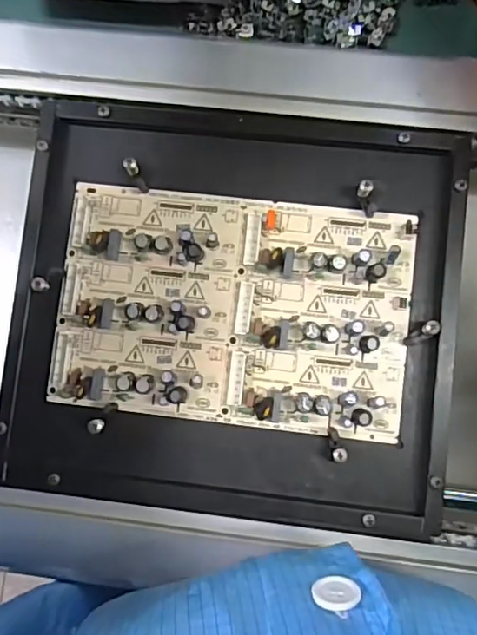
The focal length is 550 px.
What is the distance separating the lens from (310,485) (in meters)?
0.322

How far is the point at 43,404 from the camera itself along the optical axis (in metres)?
0.330

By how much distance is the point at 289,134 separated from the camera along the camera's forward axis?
33.6 centimetres

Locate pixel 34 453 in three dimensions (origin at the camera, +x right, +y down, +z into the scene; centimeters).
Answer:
(-12.0, 8.0, 32.3)

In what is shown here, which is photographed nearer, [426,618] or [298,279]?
[426,618]

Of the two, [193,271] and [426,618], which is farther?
[193,271]

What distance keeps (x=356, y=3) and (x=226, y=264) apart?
0.178 metres

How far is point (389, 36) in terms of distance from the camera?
0.335 meters

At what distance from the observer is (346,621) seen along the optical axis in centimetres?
21.5

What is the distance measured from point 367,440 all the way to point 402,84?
21.3 cm

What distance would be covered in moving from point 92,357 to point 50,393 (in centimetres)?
3.2

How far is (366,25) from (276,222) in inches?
5.19

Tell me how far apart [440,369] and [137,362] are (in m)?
0.178

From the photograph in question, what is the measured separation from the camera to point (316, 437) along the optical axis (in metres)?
0.325

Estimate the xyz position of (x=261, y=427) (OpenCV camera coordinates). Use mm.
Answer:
(14, 65, 326)

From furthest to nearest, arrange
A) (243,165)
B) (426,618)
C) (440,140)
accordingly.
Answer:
(243,165) → (440,140) → (426,618)

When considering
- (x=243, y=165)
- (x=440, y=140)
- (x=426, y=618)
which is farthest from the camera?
(x=243, y=165)

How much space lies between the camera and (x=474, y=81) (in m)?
0.322

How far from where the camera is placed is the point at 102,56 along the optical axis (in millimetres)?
339

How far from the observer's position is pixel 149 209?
13.25 inches

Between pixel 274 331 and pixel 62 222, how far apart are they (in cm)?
14.7

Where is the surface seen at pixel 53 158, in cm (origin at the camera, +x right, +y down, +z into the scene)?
(-11.4, -9.8, 33.5)
